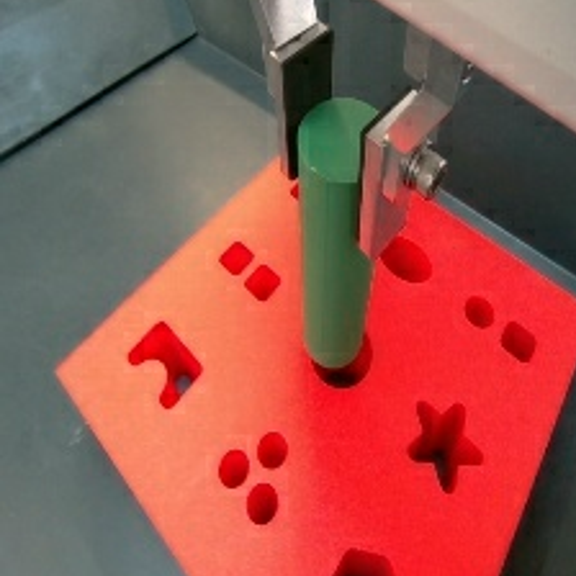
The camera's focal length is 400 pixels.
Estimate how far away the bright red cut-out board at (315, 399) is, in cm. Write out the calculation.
Real size ≈ 24.7 cm
Opposite edges: (106, 322), (533, 479)
Size in pixels = √((533 − 106)² + (479 − 322)²) = 455 px
Distance = focal length × real size ÷ size in pixels = 400 × 24.7 ÷ 455 = 21.7 cm
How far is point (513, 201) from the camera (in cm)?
32.8
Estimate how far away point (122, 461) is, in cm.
20.2
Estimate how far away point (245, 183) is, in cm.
37.9
